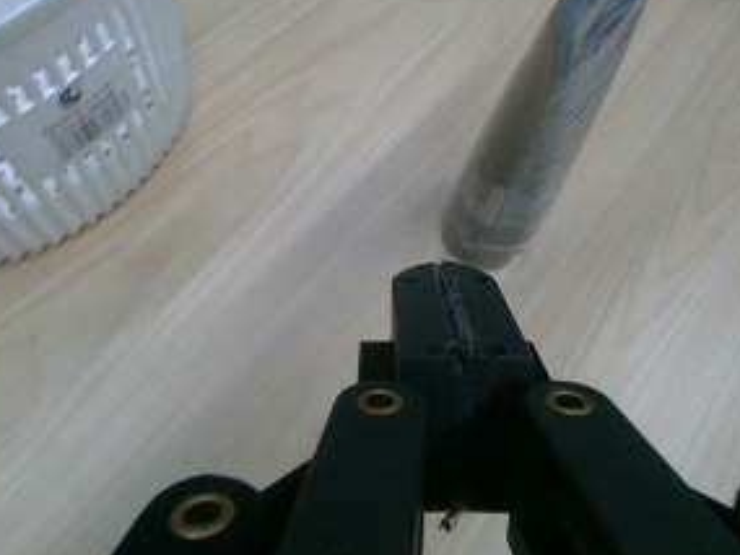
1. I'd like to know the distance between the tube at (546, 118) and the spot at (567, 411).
Around 12.2 cm
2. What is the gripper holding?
Nothing, its jaws are closed
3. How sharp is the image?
The image is somewhat blurry and low in detail.
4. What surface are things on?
Light wood-grain surface
